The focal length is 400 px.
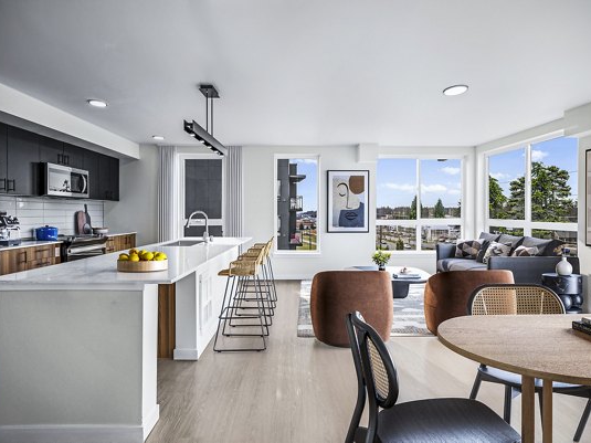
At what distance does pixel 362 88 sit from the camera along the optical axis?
395 centimetres

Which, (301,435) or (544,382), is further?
(301,435)

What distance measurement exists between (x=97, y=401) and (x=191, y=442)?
56 cm

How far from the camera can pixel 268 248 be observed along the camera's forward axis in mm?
5087

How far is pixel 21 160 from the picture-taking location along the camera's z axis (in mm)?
4583

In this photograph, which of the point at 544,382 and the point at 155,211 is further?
the point at 155,211

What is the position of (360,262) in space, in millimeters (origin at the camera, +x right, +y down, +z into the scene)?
(1203, 754, 7360)

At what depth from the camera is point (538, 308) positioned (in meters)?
2.21

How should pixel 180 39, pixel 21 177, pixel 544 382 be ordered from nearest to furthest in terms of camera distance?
pixel 544 382 < pixel 180 39 < pixel 21 177

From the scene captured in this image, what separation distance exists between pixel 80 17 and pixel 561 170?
582 cm

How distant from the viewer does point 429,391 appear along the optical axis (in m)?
2.76

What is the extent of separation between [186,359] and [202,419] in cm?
105

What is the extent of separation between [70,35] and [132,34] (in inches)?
17.0

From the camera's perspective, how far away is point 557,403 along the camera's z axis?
2.58 meters

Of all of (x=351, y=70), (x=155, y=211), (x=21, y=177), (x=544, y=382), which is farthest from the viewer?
(x=155, y=211)

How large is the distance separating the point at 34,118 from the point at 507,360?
192 inches

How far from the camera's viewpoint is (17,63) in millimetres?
3295

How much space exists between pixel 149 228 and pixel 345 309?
477cm

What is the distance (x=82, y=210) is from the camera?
253 inches

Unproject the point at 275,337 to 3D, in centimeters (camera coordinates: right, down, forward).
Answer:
(-20, 115, 398)

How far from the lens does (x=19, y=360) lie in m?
2.19

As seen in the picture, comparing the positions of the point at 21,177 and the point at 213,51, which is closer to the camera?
the point at 213,51

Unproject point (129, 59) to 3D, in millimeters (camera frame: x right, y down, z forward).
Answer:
(-1316, -1290, 3199)
